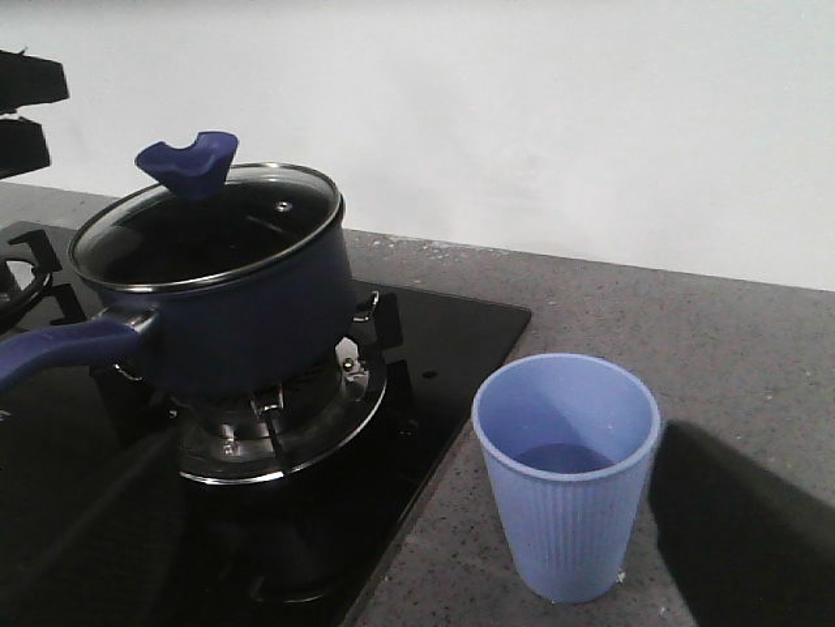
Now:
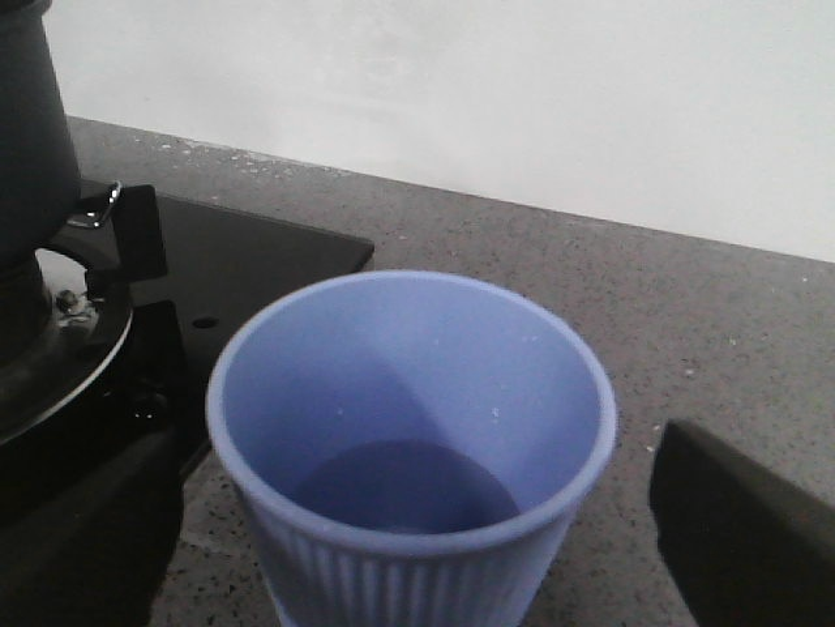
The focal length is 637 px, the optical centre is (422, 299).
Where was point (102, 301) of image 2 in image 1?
[366, 362]
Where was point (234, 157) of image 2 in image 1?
[424, 247]
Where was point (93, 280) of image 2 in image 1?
[362, 350]
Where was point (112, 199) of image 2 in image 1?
[374, 303]
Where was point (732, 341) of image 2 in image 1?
[807, 373]
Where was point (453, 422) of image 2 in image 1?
[587, 435]
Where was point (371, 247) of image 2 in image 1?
[529, 313]
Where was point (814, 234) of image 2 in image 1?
out of view
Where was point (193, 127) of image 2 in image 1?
[394, 226]
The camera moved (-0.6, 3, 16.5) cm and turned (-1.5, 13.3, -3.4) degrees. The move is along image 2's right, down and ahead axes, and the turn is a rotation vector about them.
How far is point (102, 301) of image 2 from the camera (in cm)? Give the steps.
Same point in image 1: (366, 362)
Lens distortion: small
Corrected for the turn = (366, 362) rotated by (1.5, -13.3, 3.4) degrees = (208, 340)
Disparity in x = 208 - 102 = 106 px
Pixels from centre = 208 - 422 = -214 px
Depth = (focal length * move right - pixels from centre * move ahead) / disparity = (637 * (-0.6) - (-214) * 16.5) / 106 = (-382.2 - (-3531)) / 106 = 3148.8 / 106 = 29.7 cm
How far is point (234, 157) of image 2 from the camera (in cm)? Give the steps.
Same point in image 1: (424, 247)
Lens distortion: small
Corrected for the turn = (424, 247) rotated by (1.5, -13.3, 3.4) degrees = (277, 224)
Disparity in y = 224 - 157 = 67 px
Pixels from centre = 224 - 299 = -75 px
Depth = (focal length * move down - pixels from centre * move ahead) / disparity = (637 * 3 - (-75) * 16.5) / 67 = (1911 - (-1237.5)) / 67 = 3148.5 / 67 = 47.0 cm
